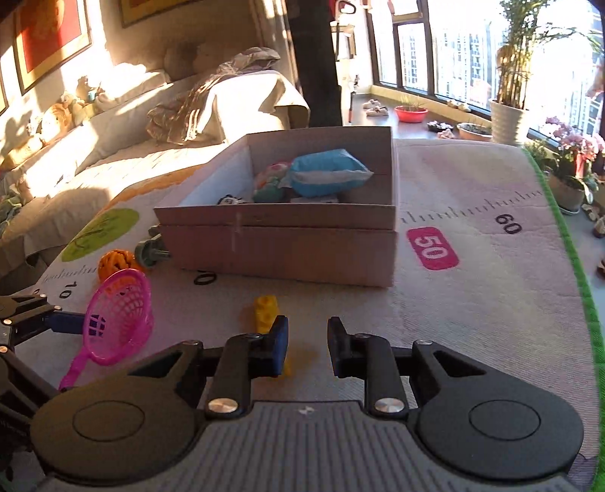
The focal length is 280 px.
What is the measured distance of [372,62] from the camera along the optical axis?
326.7cm

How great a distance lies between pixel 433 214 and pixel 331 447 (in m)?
0.268

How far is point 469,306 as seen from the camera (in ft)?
0.576

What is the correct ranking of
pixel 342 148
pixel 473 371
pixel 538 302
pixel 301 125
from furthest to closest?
pixel 301 125, pixel 342 148, pixel 538 302, pixel 473 371

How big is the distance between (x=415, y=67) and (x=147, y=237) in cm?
350.2

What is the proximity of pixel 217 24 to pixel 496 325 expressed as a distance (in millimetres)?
1757

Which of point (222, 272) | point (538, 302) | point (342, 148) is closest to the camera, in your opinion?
point (538, 302)

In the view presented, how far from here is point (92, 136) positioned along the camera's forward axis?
3.860 ft

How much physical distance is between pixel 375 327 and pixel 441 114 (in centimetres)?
288.0

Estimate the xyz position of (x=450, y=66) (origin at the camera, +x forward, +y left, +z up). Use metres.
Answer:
(2.125, -1.477, 1.948)

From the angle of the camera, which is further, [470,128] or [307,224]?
[470,128]

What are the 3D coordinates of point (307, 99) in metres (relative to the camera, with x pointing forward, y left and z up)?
(1.253, -0.010, 0.782)

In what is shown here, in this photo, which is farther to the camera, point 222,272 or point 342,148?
point 342,148

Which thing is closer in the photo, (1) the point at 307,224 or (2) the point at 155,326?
(1) the point at 307,224

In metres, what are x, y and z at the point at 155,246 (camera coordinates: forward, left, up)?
(0.259, 0.154, 0.011)

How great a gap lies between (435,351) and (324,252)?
0.395ft

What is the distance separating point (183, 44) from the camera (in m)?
1.146

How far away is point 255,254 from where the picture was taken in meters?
0.212

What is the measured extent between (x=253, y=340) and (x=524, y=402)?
3.36 inches

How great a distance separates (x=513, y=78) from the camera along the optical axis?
1129 millimetres

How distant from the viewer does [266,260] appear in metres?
0.212

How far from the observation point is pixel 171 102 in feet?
3.423

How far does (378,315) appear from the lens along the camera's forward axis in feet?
0.608
